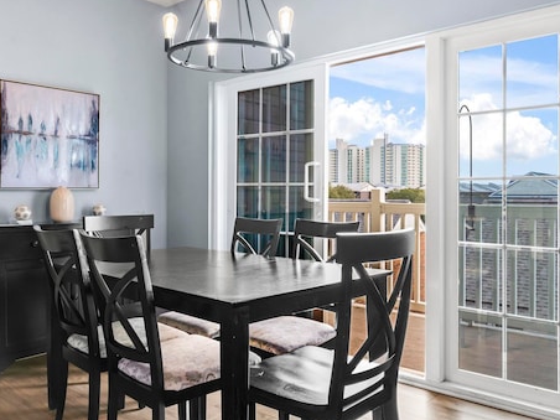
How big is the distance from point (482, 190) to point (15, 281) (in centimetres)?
284

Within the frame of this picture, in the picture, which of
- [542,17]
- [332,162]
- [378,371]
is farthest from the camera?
[332,162]

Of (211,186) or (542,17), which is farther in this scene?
(211,186)

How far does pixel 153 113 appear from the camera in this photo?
444cm

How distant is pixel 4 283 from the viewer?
3212 mm

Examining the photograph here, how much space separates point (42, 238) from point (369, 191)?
3536mm

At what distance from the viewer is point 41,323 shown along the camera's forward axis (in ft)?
11.1

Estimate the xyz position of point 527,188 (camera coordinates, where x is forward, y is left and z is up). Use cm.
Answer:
(272, -128, 11)

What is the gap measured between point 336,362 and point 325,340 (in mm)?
830

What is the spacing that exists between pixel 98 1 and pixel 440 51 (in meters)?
2.65

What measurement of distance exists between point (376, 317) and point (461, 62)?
5.18 feet

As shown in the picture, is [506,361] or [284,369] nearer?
[284,369]

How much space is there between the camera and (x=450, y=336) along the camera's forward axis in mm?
2980

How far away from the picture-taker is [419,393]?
2.96 meters

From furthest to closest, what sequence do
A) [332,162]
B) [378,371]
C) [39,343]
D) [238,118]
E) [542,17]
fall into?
[332,162], [238,118], [39,343], [542,17], [378,371]

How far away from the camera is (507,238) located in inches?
110

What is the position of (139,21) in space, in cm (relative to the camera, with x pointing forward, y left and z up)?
(429, 117, 156)

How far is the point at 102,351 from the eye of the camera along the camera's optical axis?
2.17 m

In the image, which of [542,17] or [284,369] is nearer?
[284,369]

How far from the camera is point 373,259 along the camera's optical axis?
5.45ft

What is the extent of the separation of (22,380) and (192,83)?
2.50 m

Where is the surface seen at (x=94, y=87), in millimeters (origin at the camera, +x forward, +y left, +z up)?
(4021, 1436, 952)

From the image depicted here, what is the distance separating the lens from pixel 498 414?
2675 millimetres
